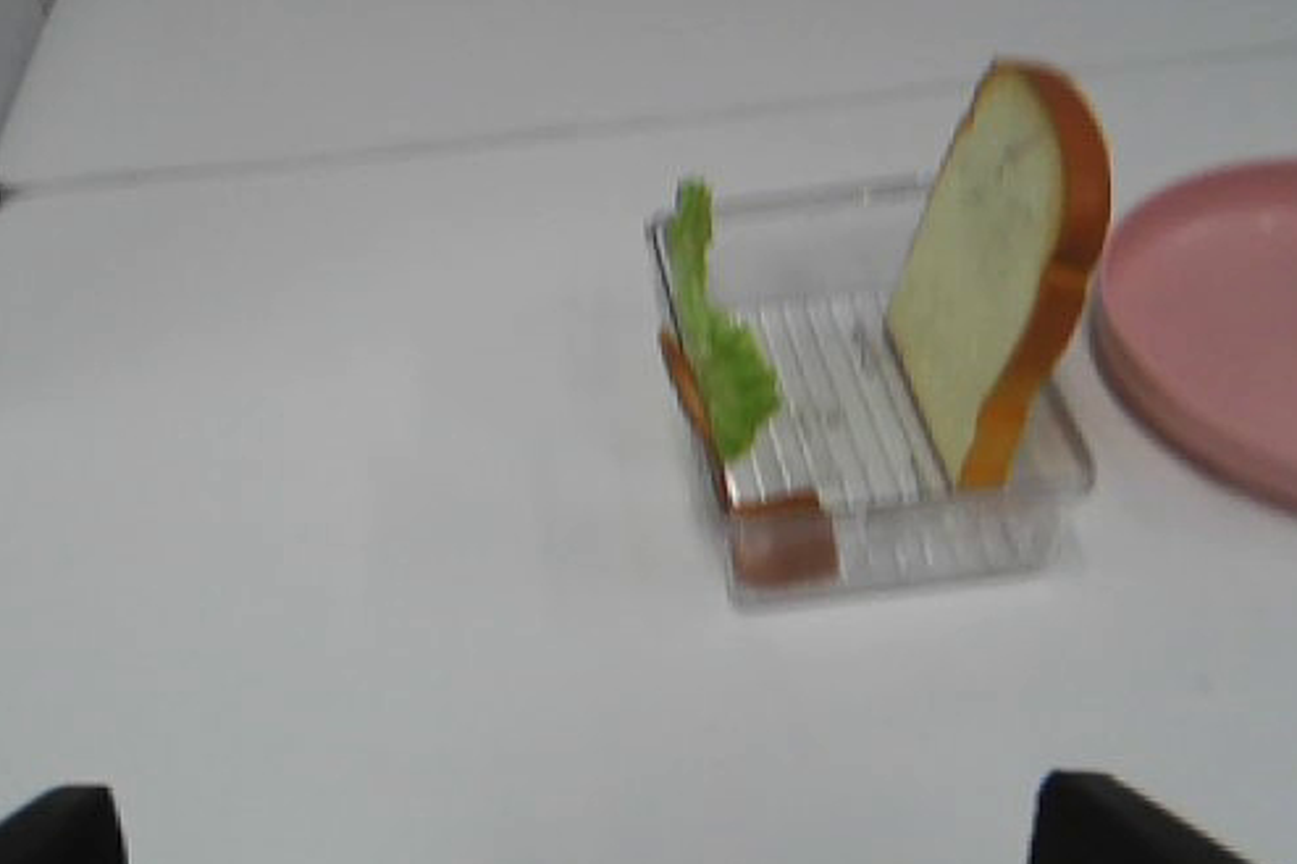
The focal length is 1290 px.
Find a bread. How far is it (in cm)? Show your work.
Pixel: (988, 298)
Edges: (935, 441), (1069, 82)
Span in pixels = √((1069 − 935)² + (441 − 82)²) = 383 px
Real span ≈ 14.1 cm
Distance from the camera = focal length × real span ÷ span in pixels = 1290 × 14.1 ÷ 383 = 47.5 cm
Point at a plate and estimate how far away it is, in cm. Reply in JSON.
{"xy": [1256, 284], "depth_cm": 58.0}
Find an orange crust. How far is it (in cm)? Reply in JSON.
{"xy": [1088, 185], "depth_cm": 42.9}
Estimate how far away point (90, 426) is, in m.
0.577
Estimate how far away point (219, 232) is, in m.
0.676
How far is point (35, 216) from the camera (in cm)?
69.5
